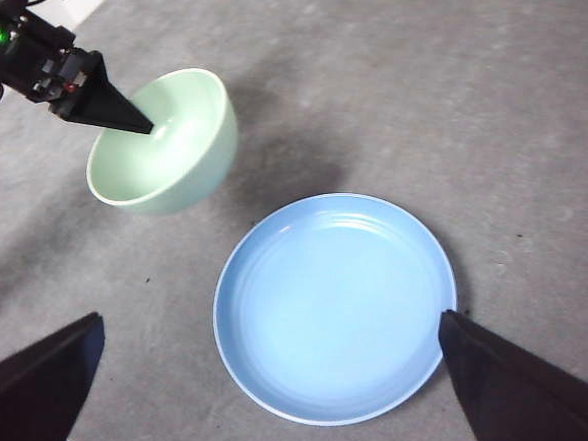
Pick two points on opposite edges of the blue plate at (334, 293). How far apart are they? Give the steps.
Actual size ≈ 19.8 cm
Opposite edges: (301, 421), (364, 196)
Size in pixels = sqrt((364 - 301)^2 + (421 - 196)^2) = 234 px
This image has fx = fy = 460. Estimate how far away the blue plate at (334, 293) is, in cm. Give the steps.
Distance from the camera = focal length * actual size / size in pixels = 460 * 19.8 / 234 = 38.9 cm
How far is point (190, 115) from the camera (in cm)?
42.4
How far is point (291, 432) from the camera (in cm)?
35.3
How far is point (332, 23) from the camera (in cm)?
60.8
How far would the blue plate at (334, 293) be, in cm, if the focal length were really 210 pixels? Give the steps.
Distance from the camera = focal length * actual size / size in pixels = 210 * 19.8 / 234 = 17.8 cm
